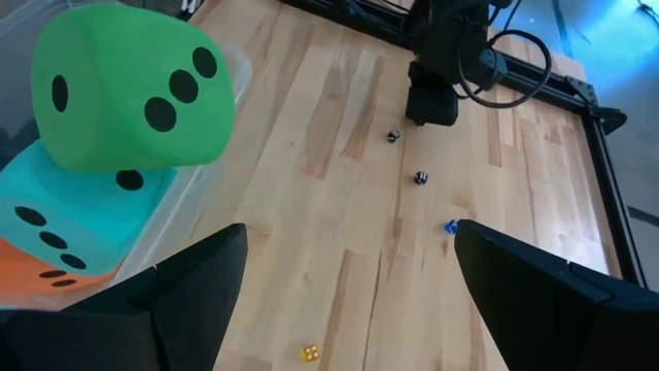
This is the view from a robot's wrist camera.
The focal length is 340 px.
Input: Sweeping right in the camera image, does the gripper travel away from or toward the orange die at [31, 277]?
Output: away from
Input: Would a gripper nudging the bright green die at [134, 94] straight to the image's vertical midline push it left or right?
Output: right
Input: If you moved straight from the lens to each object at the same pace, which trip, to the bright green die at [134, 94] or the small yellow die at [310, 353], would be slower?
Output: the small yellow die
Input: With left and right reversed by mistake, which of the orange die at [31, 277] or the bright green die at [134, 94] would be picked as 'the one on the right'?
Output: the orange die
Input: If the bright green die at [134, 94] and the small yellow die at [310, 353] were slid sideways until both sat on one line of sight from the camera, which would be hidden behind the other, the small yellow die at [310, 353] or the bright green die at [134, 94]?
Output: the small yellow die
